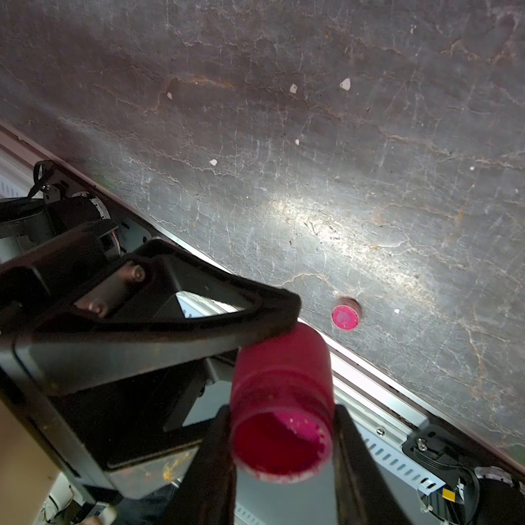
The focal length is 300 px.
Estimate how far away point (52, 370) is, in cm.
8.8
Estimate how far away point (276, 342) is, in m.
0.093
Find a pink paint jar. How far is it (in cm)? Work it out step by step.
Position in the image: (283, 387)
Endpoints: (230, 402), (334, 402)
Size in the image = 334 − 230 = 104 px
Actual size ≈ 2.9 cm
Distance = focal length × actual size ÷ size in the image = 300 × 2.9 ÷ 104 = 8.4 cm
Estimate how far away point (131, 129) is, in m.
0.357
